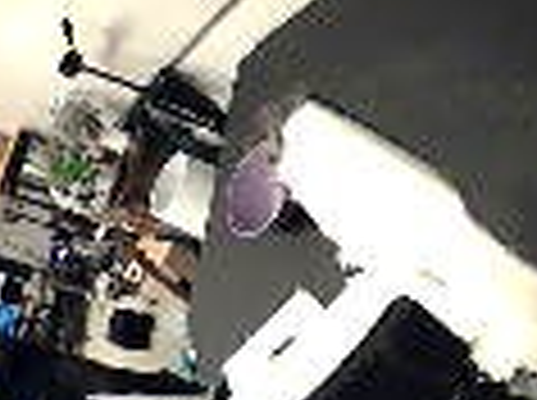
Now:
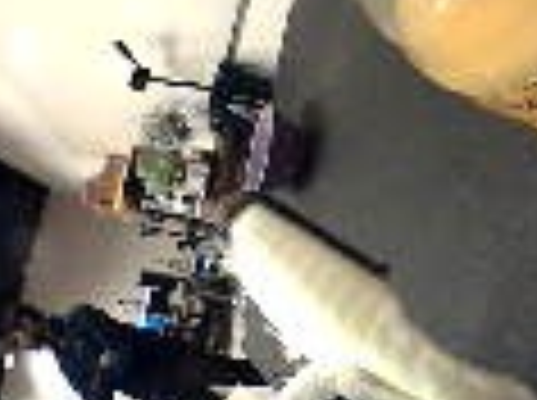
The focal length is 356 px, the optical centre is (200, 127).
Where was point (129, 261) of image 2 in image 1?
out of view
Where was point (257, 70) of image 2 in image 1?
[200, 86]
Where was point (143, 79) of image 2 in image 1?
[74, 66]
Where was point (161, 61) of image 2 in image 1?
[94, 50]
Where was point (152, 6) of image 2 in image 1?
out of view
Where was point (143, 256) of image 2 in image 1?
out of view
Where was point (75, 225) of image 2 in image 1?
out of view
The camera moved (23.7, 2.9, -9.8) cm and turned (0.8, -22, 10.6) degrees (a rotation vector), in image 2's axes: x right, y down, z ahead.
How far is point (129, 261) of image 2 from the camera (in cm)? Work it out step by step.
Same point in image 1: out of view, so can't triangulate
Depth by eye: about 507.6 cm
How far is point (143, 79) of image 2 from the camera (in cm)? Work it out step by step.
Same point in image 1: (74, 66)
Lens distortion: small
Without the rotation = (74, 66) rotated by (-0.8, 22, -10.6) degrees = (207, 85)
Parallax in x = 207 - 143 = 64 px
Pixels from centre = 207 - 200 = 7 px
Depth = (focal length * move right - pixels from centre * move ahead) / parallax = (356 * 23.7 - 7 * (-9.8)) / 64 = (8437.2 - (-68.6)) / 64 = 8505.8 / 64 = 132.9 cm
